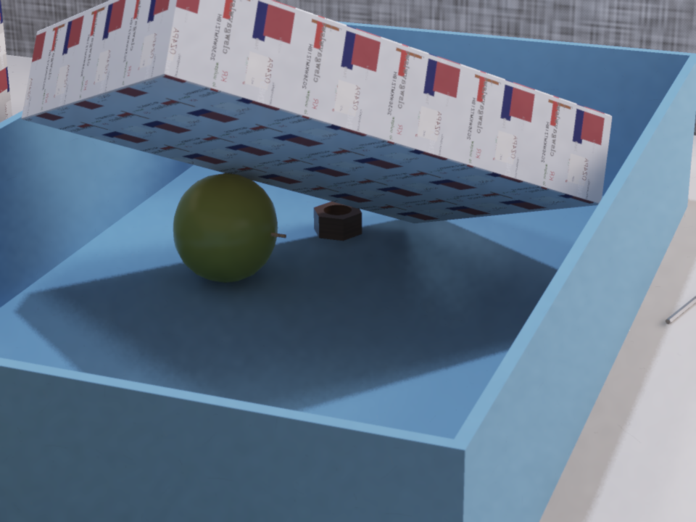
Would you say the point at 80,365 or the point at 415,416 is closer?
the point at 415,416

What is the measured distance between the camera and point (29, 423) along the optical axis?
68.5cm

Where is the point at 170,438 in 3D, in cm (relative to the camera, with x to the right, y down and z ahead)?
(-7.6, 7.6, 66.0)

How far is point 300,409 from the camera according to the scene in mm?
879

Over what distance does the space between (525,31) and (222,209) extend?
52.2 cm

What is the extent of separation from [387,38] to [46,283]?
340 millimetres

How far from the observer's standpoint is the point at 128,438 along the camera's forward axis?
668mm

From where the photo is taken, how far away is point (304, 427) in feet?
2.074

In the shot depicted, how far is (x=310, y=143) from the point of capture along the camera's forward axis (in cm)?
90.6

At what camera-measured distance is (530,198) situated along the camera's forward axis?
969mm

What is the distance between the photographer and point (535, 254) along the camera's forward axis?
108.2 cm

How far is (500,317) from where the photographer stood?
987mm

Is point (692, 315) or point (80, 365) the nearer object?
point (80, 365)

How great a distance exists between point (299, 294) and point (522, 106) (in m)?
0.204

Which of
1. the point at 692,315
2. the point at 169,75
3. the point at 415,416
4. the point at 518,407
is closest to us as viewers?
the point at 518,407

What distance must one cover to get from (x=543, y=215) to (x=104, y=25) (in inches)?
16.01

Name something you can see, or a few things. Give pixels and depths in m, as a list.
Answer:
- nut (337,221): 1.101 m

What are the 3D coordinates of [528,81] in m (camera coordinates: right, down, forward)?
(0.138, -0.137, 1.170)
